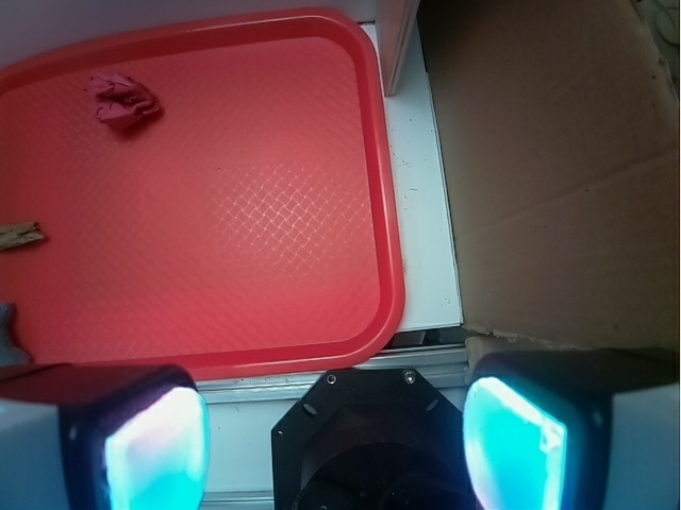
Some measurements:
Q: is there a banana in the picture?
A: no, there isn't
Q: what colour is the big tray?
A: the tray is red.
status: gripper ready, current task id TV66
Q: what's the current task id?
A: the current task id is TV66.
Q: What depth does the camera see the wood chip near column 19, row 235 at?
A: about 30.1 cm
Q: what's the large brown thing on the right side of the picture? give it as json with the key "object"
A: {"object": "cardboard"}
